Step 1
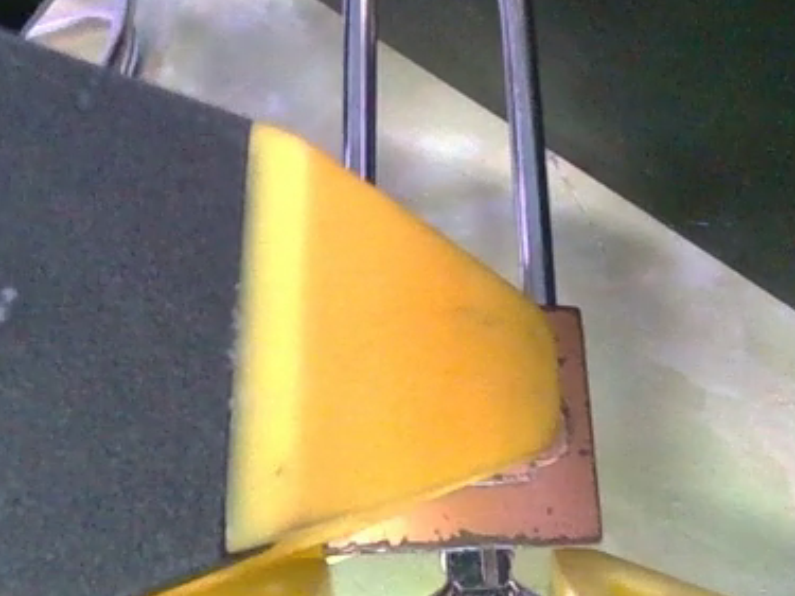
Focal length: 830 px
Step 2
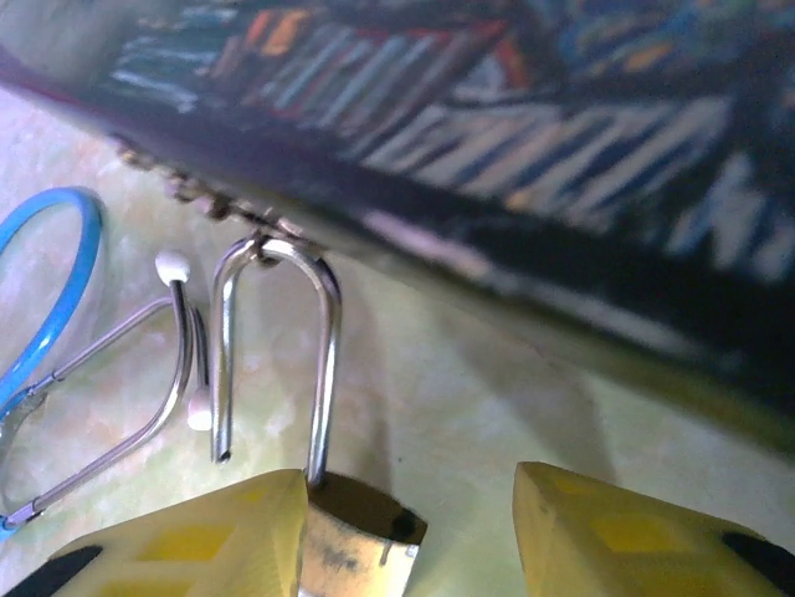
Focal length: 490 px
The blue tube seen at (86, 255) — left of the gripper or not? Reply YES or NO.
YES.
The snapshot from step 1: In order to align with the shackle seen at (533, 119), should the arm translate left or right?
right
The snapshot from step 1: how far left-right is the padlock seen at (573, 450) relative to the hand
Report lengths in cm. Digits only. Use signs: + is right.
+1.3
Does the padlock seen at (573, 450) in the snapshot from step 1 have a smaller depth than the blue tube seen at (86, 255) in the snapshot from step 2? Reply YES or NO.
YES.
